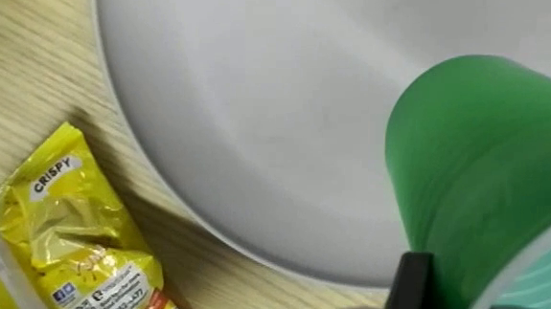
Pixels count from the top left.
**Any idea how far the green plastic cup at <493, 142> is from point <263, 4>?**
15.9 centimetres

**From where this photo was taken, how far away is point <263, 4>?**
29.7 centimetres

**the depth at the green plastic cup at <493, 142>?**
15.9 centimetres

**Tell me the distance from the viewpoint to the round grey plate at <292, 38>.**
30.2 centimetres

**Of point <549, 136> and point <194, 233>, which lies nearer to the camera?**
Point <549, 136>

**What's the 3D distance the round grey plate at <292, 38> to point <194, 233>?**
10.6 centimetres

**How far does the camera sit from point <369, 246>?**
33.2 centimetres

